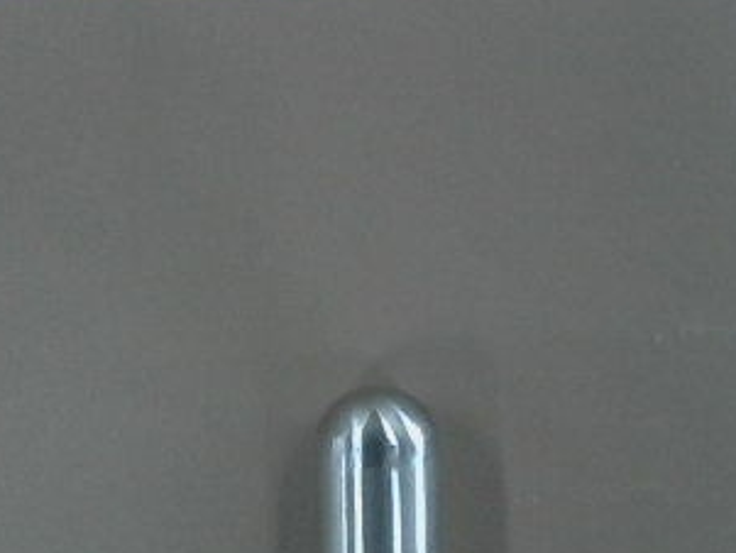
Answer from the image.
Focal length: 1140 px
range to the point at (201,152) (millimeters)	231
dist the point at (456,216) to the point at (11,77) (millimeters)	92
the point at (11,77) z distance from camera (millimeters)	229
the point at (468,382) depth (from camera) (millimeters)	236
the point at (698,331) depth (millimeters)	234
the point at (456,216) depth (millimeters)	232
